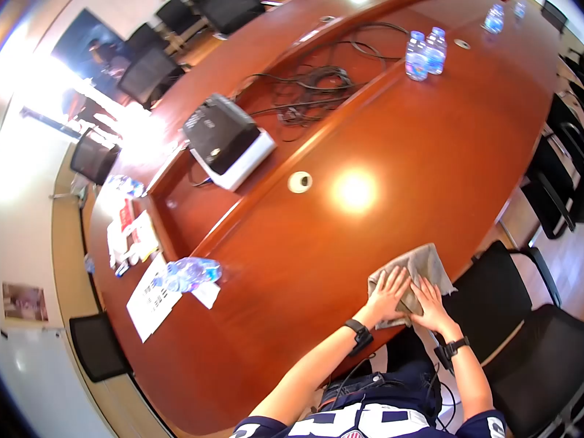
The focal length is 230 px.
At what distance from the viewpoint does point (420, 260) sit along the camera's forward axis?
1.567 feet

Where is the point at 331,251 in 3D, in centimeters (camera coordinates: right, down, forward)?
(10.1, 8.6, 57.8)

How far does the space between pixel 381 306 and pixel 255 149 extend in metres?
0.56

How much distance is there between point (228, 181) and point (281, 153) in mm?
204

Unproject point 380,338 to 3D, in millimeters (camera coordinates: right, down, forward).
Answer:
(219, 303, 477)

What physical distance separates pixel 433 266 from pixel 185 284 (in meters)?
0.68

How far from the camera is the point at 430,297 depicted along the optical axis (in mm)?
449

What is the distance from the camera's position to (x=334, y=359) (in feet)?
1.15

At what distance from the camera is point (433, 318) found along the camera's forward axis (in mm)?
410

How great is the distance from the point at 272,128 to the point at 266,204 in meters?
0.30

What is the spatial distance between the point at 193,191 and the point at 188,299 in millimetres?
416

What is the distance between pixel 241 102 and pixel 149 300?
2.933 feet

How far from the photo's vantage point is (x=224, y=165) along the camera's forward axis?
624mm

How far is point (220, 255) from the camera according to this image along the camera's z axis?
677mm

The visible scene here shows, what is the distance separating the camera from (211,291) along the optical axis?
2.149ft

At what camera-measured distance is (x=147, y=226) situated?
31.21 inches

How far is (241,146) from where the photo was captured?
60.9 cm

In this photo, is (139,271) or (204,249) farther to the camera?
(139,271)

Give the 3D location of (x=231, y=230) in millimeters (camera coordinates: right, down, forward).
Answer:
(-189, 34, 685)
